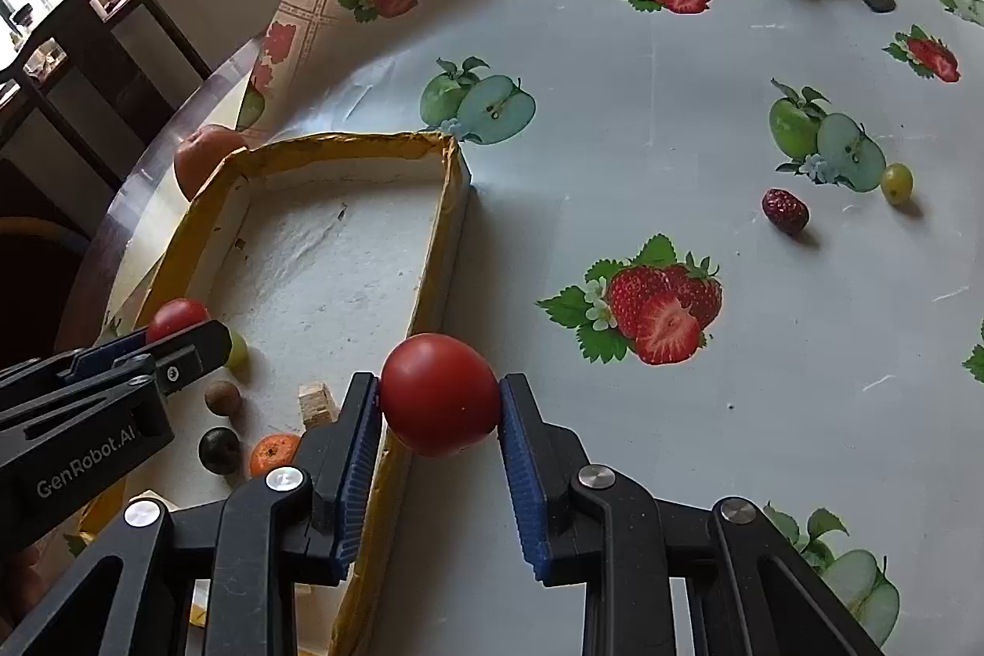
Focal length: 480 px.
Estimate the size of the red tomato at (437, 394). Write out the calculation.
True size ≈ 3.1 cm
Edges: (409, 337), (464, 446)
Size in pixels = √((464 - 409)² + (446 - 337)²) = 122 px
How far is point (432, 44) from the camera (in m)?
0.371
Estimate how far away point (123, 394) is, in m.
0.099
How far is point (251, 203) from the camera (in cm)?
35.7
